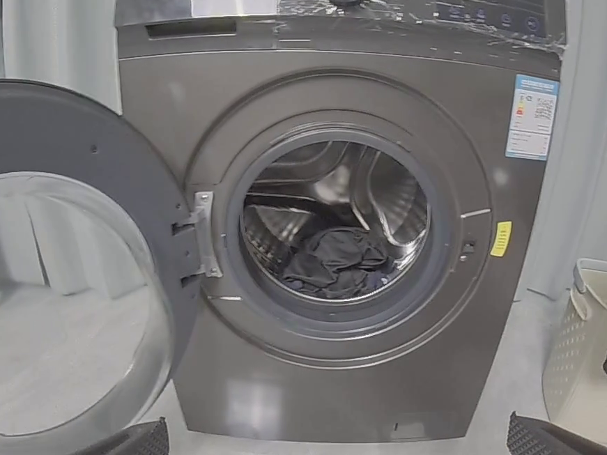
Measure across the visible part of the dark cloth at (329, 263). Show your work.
Actual size ≈ 19.3 cm
Endpoints: (288, 263), (386, 263)
Apparent size = 386 - 288 = 98 px
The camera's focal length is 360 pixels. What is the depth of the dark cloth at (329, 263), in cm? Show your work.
Distance = focal length · actual size / apparent size = 360 · 19.3 / 98 = 70.9 cm
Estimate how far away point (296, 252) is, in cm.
77.6
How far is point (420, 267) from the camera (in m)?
0.557
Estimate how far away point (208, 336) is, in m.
0.570
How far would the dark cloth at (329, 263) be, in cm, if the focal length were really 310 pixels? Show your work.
Distance = focal length · actual size / apparent size = 310 · 19.3 / 98 = 61.1 cm
